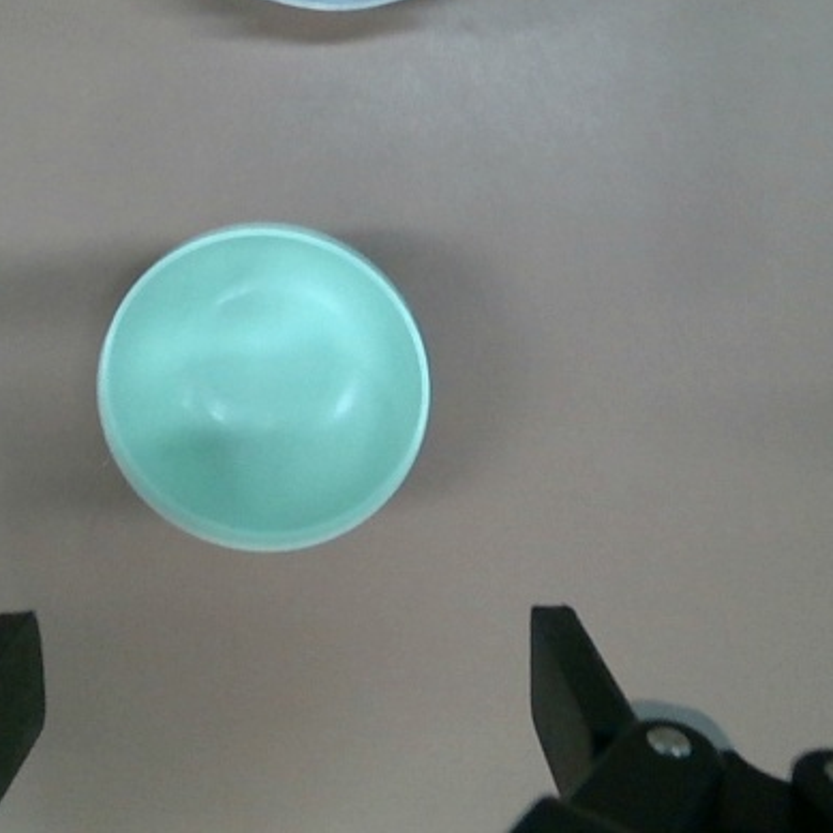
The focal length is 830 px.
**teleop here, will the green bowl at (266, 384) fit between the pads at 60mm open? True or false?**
False

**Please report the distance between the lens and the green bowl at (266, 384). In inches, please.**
14.6

